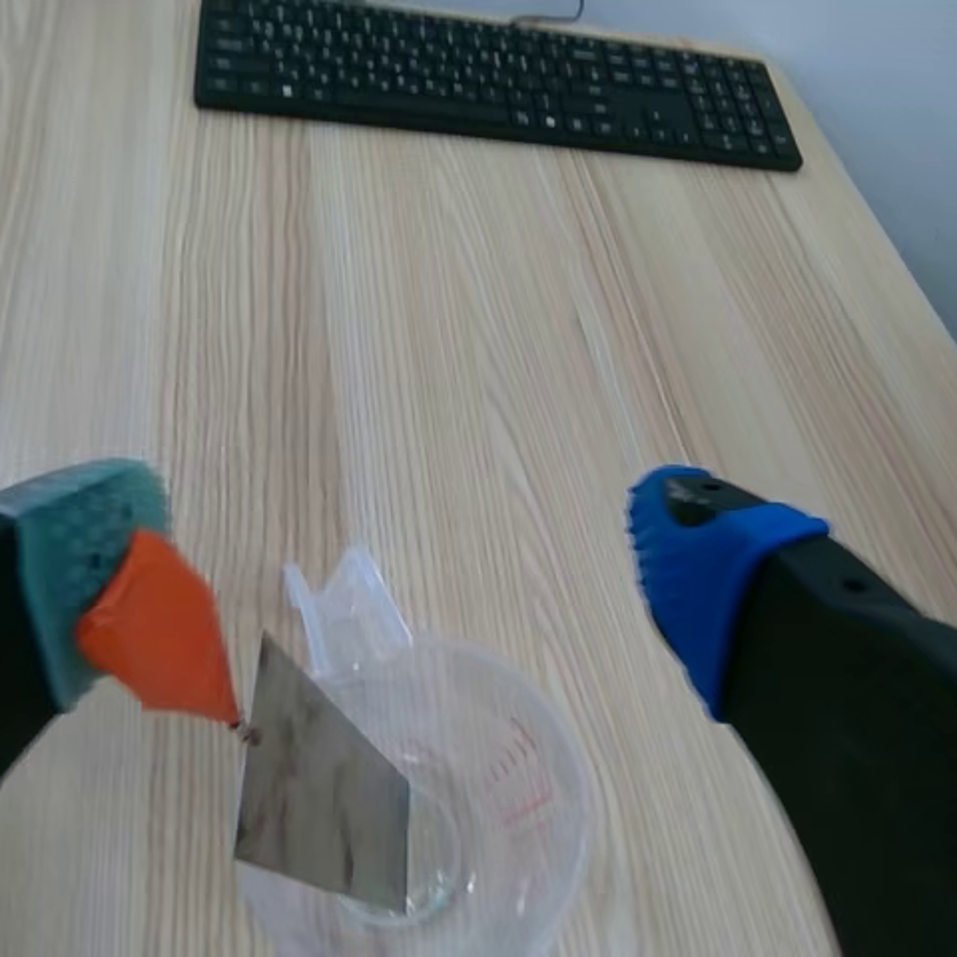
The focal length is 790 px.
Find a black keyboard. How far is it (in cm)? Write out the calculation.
Pixel: (489, 80)
Opposite edges: (196, 46), (781, 109)
Span in the image = sqrt((781 - 196)**2 + (109 - 46)**2) = 588 px
Actual span ~ 41.0 cm
Distance = focal length * actual span / span in the image = 790 * 41.0 / 588 = 55.1 cm
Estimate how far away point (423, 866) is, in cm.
27.1
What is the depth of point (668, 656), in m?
0.334
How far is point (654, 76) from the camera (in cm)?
56.1
